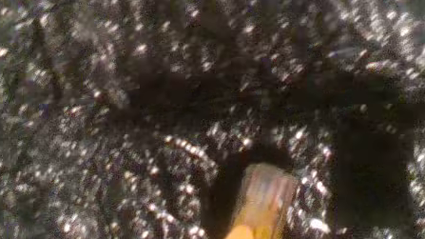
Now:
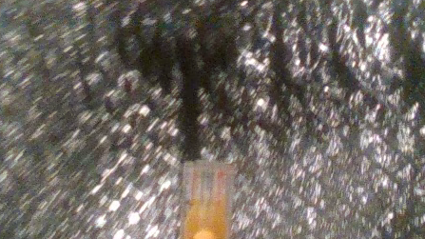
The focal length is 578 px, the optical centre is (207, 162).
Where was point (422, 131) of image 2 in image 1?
out of view
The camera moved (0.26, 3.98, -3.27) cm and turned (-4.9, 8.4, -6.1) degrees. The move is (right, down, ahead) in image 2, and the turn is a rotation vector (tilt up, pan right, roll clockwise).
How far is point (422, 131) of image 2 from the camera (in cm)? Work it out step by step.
In image 1: out of view, so can't triangulate
Depth ≈ 20.3 cm
